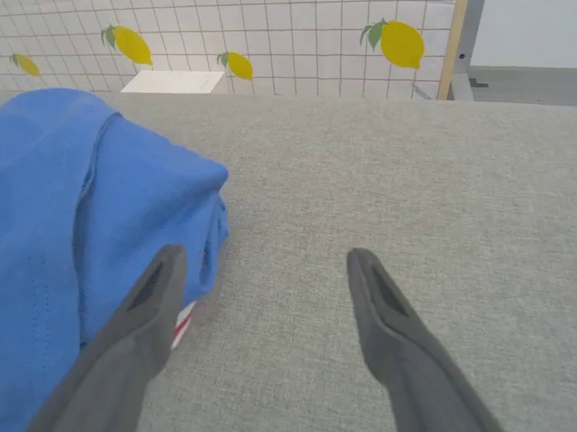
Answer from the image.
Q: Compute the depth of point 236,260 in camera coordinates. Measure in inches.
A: 9.2
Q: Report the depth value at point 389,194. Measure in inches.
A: 10.5
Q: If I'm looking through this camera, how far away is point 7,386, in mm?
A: 145
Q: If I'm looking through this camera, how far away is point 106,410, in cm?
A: 6.3
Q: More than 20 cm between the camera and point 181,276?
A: No.
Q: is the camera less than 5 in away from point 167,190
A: No.
